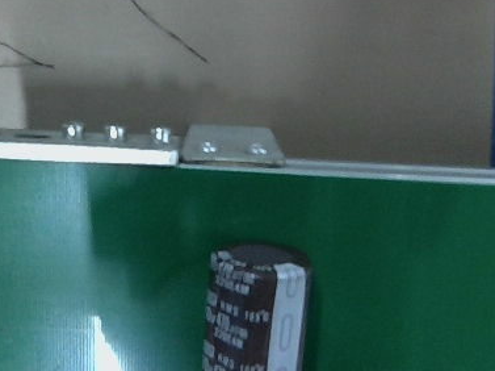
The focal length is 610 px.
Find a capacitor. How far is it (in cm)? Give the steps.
Pixel: (258, 290)
Edges: (206, 336), (302, 345)
Size in pixels = sqrt((302 - 206)^2 + (345 - 336)^2) = 96 px
True size ≈ 3.1 cm
Depth = focal length * true size / size in pixels = 610 * 3.1 / 96 = 19.7 cm
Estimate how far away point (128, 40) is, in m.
0.255
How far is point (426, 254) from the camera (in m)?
0.195
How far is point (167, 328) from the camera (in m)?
0.204
